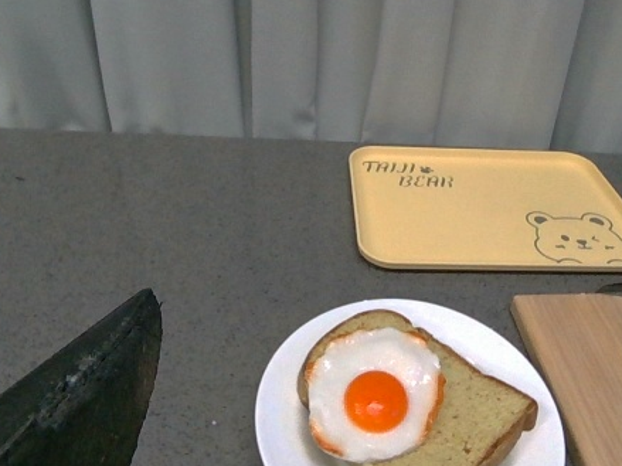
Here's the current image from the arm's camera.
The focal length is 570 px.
Find the distance between the surface at (621, 37) and the camera.
(1) 115.7 cm (2) 203.6 cm (3) 65.8 cm (4) 358.1 cm
Answer:
(3)
Find the distance between the surface at (274, 407) and the camera.
(1) 37.6 cm (2) 118.2 cm (3) 55.1 cm (4) 80.7 cm
Answer:
(1)
Find the distance between the surface at (567, 2) and the camera.
(1) 129.1 cm (2) 30.5 cm (3) 62.7 cm (4) 265.8 cm
Answer:
(3)
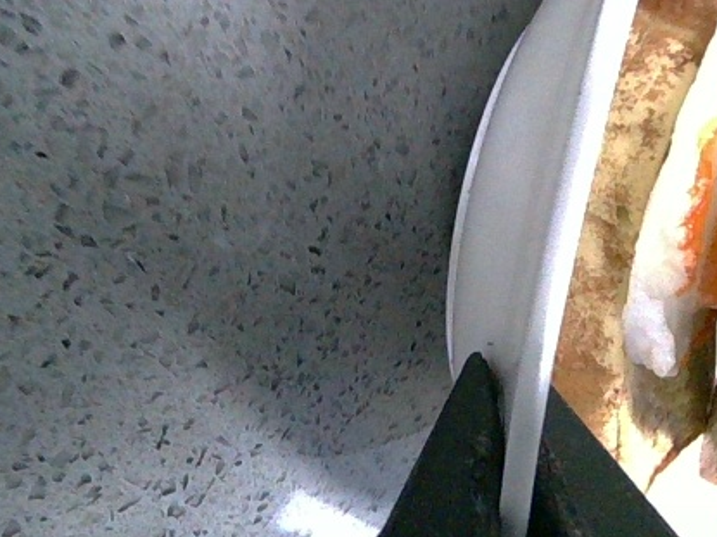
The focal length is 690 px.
Find the distance between the surface at (275, 130) and the camera.
(1) 11.2 cm (2) 6.9 cm
Answer:
(1)
Find the distance between the surface at (291, 252) and the camera.
(1) 20.5 cm (2) 12.1 cm
Answer:
(2)
Find the distance between the surface at (11, 189) and the camera.
(1) 9.0 cm (2) 18.5 cm (3) 37.9 cm (4) 4.4 cm
Answer:
(1)
